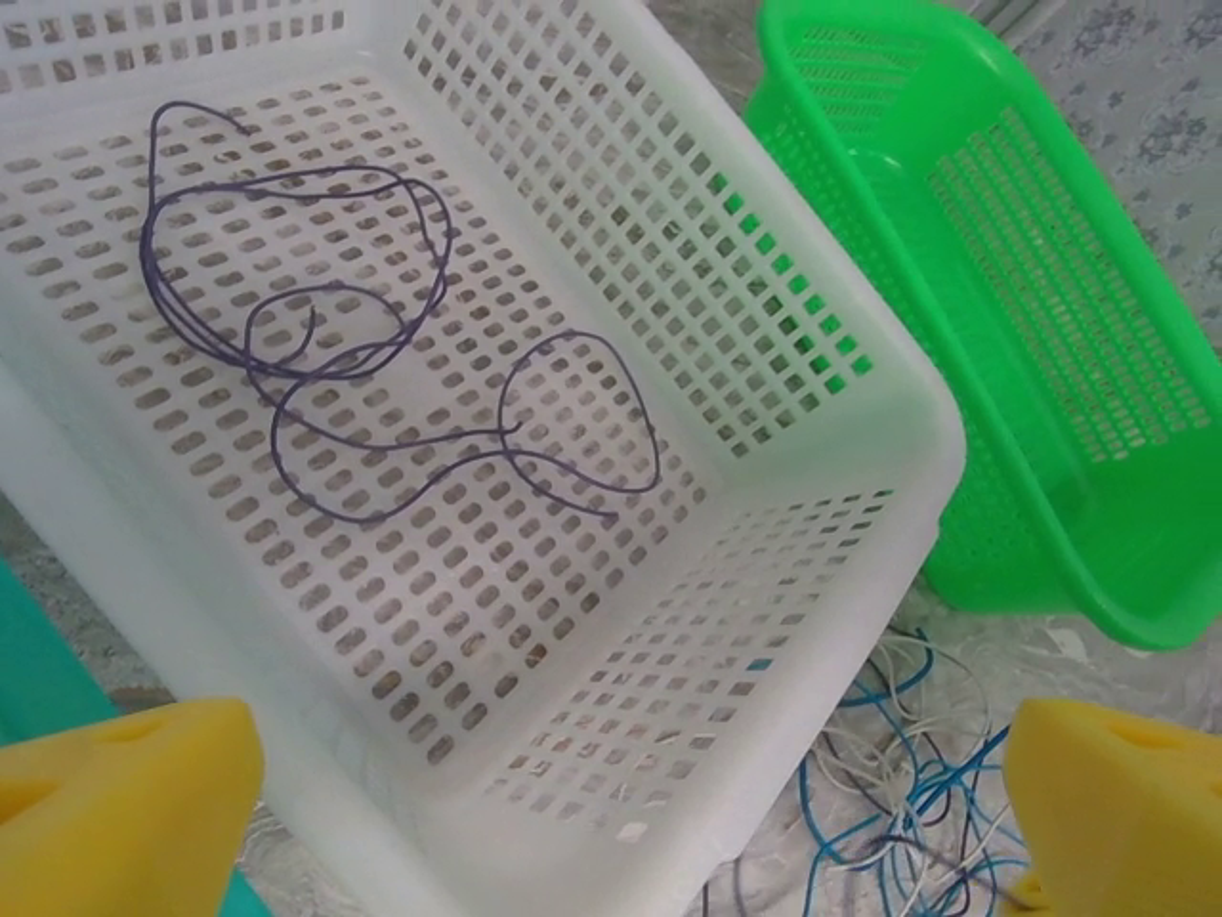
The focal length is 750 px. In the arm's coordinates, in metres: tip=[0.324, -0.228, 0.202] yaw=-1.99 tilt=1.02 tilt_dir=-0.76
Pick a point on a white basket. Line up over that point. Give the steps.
White basket: at (804, 497)
Going straight down, the gripper lands at: (356, 809)
Error right in the image ≈ 0.151 m
Error up in the image ≈ 0.120 m
Image right, in the arm's axes = (cos(yaw), sin(yaw)) = (cos(-1.99), sin(-1.99)) = (-0.407, -0.913)
Image up, in the arm's axes = (-sin(yaw), cos(yaw)) = (0.913, -0.407)
Move = error right × image right + error up × image up = 0.151 × (-0.407, -0.913) + 0.120 × (0.913, -0.407) = (0.048, -0.187) m
Goal = tip + move = (0.324, -0.228) + (0.048, -0.187) = (0.372, -0.415) m
Distance to move = √(0.048² + (-0.187)²) = 0.193 m
Lined up already (within 0.02 m)? 0.193 ≥ 0.02, so no
